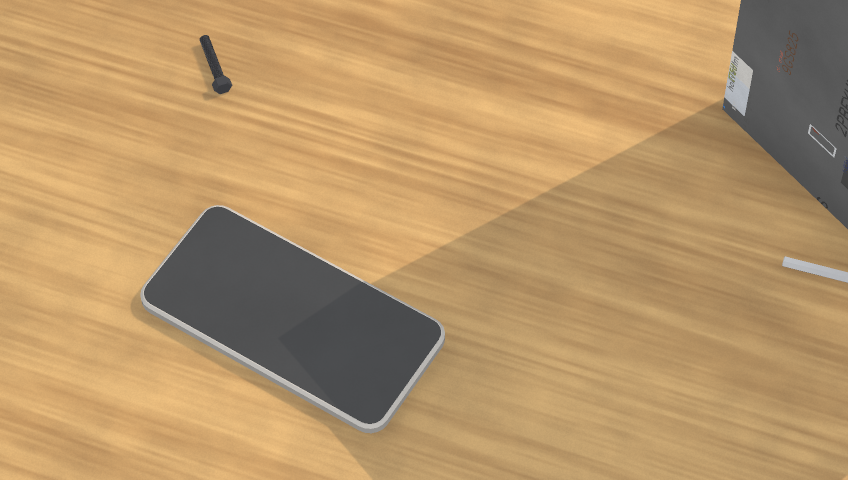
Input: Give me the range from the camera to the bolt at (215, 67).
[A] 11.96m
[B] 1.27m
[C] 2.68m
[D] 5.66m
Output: [B] 1.27m
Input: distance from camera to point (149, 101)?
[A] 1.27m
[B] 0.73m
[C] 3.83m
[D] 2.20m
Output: [A] 1.27m
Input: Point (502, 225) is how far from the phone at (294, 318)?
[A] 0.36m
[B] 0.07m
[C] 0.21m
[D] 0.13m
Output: [D] 0.13m
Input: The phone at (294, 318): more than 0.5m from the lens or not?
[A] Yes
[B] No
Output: [A] Yes
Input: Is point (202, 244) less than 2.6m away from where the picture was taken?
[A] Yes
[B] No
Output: [A] Yes
